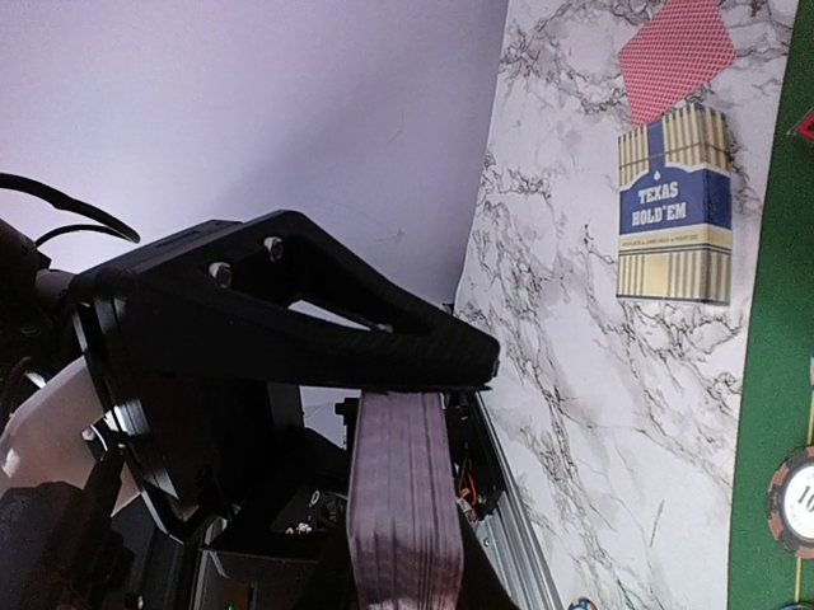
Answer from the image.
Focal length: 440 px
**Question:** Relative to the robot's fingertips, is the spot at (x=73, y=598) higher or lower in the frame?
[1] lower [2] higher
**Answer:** 1

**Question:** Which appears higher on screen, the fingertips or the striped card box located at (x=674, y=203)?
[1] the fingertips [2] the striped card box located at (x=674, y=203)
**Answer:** 2

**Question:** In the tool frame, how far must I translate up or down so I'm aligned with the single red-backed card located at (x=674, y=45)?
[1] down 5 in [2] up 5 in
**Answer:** 2

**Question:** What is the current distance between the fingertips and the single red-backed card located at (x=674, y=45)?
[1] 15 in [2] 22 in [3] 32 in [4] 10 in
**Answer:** 4

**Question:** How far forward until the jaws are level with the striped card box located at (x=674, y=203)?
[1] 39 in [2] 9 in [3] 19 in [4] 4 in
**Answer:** 4

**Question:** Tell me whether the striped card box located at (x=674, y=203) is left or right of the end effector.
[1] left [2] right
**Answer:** 2

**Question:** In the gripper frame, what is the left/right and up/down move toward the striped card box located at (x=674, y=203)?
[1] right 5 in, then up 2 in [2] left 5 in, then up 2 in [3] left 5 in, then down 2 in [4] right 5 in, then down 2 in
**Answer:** 1

